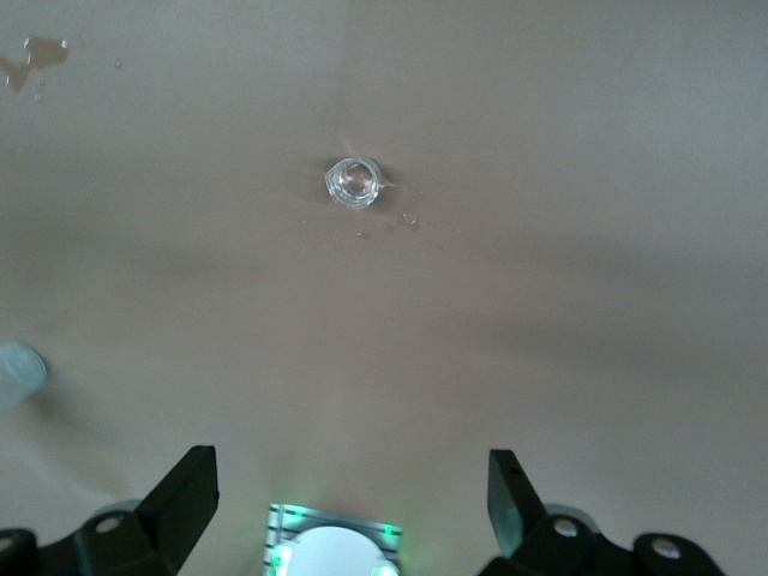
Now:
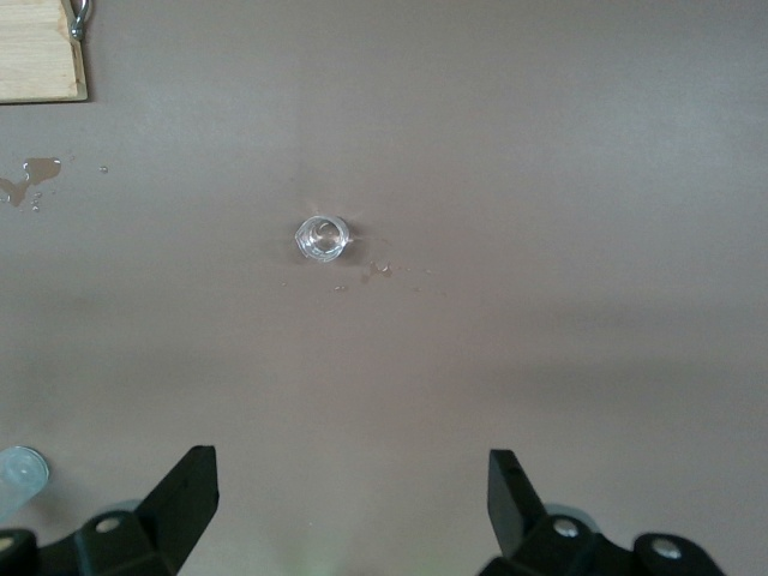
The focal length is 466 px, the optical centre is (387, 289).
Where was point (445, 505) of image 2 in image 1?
[433, 457]
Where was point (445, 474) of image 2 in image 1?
[438, 430]
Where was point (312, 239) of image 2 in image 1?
[341, 180]
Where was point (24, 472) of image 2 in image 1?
[22, 369]
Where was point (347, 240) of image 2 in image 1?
[379, 187]
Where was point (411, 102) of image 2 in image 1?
[473, 40]
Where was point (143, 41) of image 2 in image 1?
out of view
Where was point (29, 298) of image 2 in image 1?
[29, 195]
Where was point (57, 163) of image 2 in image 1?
[63, 48]
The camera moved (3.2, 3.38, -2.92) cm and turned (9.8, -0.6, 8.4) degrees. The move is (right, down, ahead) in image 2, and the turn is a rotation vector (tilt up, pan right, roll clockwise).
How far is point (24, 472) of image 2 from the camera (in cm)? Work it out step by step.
In image 1: (22, 369)
Lens distortion: small
Without the rotation = (22, 369) rotated by (-9.8, 0.6, -8.4) degrees = (32, 509)
Parallax in y = 509 - 472 = 37 px
Pixels from centre = 509 - 289 = 220 px
Depth = (focal length * move down - pixels from centre * move ahead) / parallax = (466 * 3.38 - 220 * (-2.92)) / 37 = (1575.08 - (-642.4)) / 37 = 2217.48 / 37 = 59.9 cm
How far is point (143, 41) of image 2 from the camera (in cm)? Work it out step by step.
In image 1: out of view, so can't triangulate
Estimated depth ~ 50.5 cm
